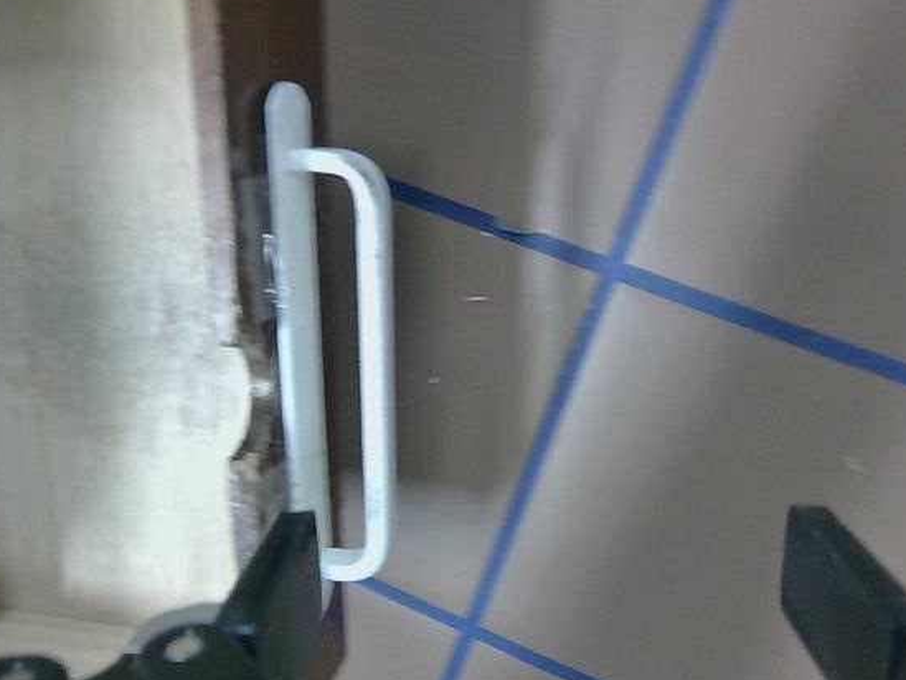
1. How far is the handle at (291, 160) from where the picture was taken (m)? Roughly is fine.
0.25 m.
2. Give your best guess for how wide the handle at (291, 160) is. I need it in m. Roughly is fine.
0.04 m.
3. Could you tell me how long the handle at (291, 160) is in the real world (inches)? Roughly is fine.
6 in.
